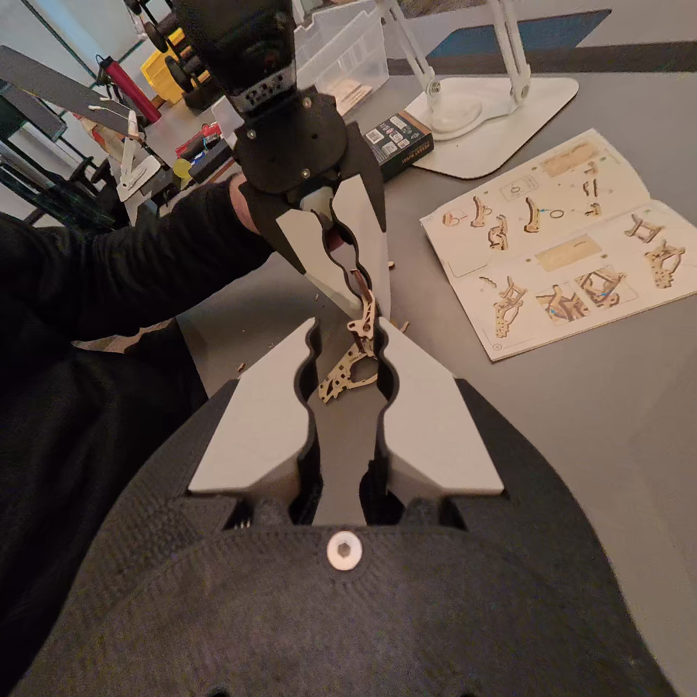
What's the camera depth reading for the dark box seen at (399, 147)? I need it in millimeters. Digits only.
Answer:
369
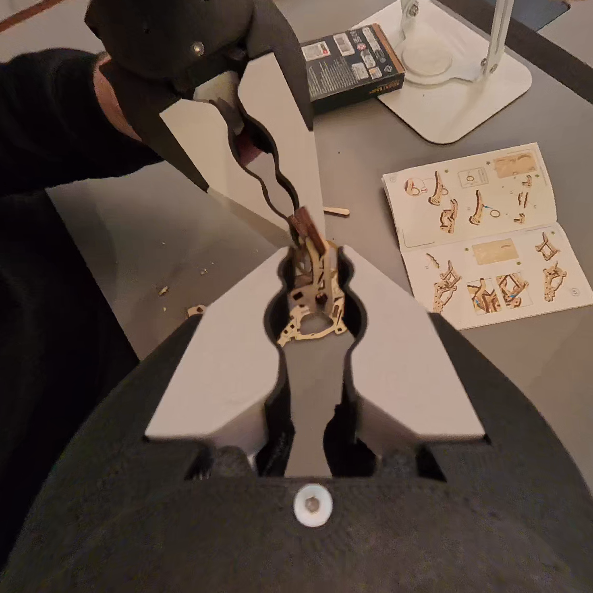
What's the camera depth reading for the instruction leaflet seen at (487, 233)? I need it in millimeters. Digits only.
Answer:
315
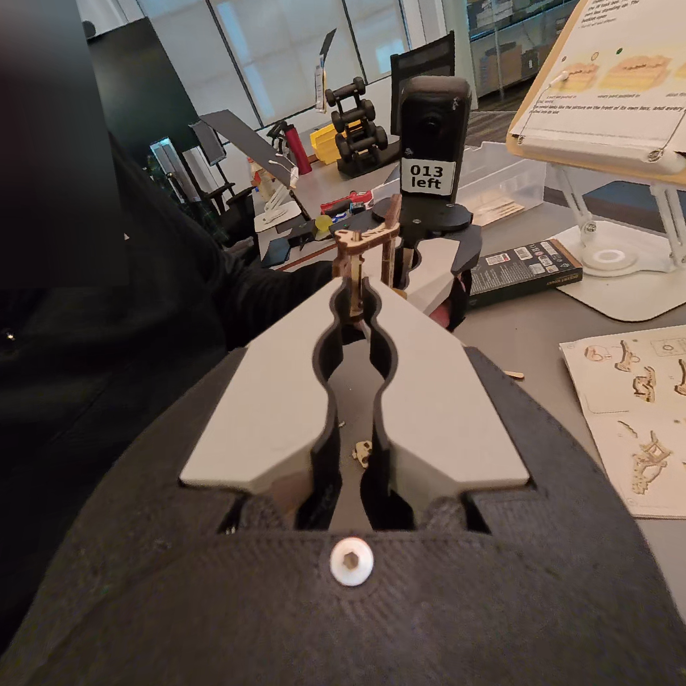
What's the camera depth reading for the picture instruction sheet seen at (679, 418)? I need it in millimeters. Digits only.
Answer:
296
